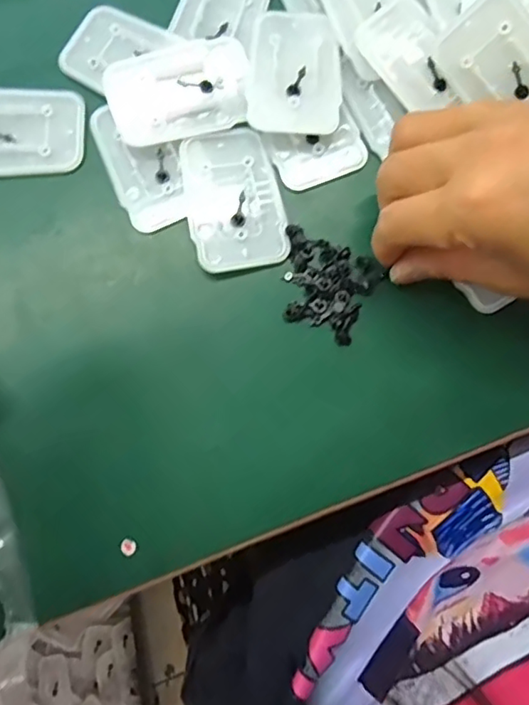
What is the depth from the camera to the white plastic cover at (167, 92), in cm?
26.9
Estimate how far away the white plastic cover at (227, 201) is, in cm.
26.3
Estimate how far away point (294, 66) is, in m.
0.268
